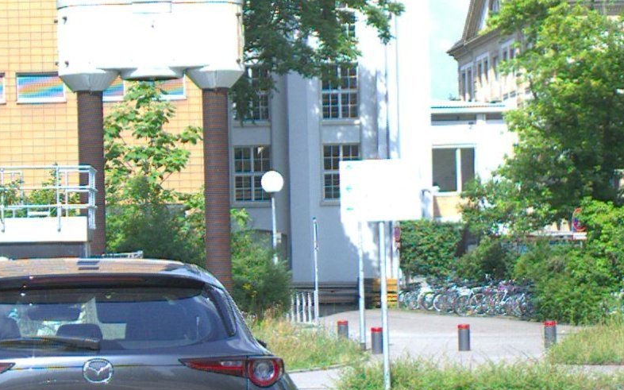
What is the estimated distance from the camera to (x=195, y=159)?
60.5 meters

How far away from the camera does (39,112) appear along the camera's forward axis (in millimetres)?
73069

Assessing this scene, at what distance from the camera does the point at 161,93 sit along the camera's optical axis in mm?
61150

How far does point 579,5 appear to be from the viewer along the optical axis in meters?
70.4

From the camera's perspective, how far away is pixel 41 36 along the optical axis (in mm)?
73136

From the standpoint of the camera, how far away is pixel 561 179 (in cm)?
7378

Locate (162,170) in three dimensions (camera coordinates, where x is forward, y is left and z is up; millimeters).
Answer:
(61711, 3388, 561)

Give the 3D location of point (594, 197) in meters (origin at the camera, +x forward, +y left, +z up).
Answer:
(73.58, -7.55, -0.07)

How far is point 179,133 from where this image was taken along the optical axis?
62.1m

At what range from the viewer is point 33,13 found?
240 ft

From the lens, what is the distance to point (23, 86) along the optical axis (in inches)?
2881

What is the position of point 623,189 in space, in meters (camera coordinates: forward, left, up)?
(73.71, -8.34, 0.13)
